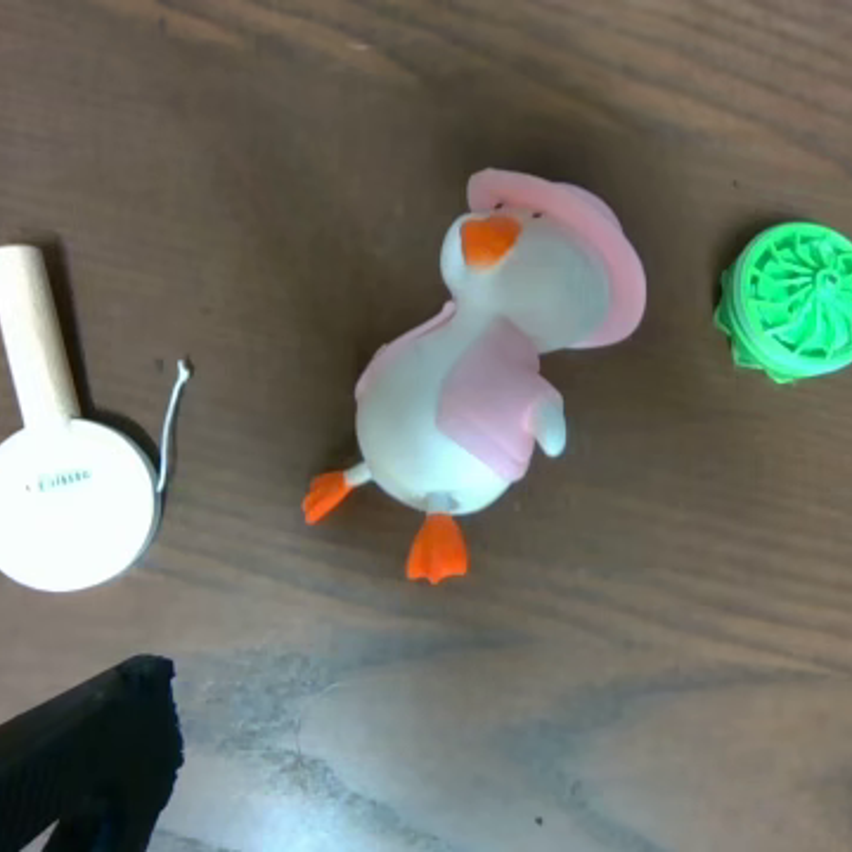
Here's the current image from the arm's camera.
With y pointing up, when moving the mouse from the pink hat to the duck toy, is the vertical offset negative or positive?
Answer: Negative.
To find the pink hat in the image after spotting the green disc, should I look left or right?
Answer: Left.
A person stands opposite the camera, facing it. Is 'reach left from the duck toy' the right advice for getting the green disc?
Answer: Yes.
